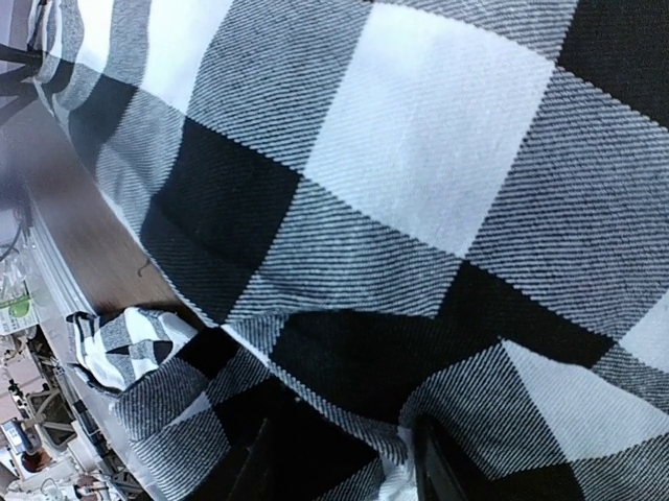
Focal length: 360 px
Query: Looking at this photo, is the surface at [247, 305] or the surface at [428, 181] farther from where the picture was taken?
Result: the surface at [247, 305]
Query: What's the camera's distance to the surface at [572, 421]?
Result: 6.4 cm
Query: Which is the more distant of the surface at [154, 164] and the surface at [330, 177]?
Result: the surface at [154, 164]
Query: Compute the depth of the surface at [397, 448] in camera coordinates.
Result: 8.7 cm
Query: Depth reading at the surface at [246, 301]?
Result: 9.3 cm
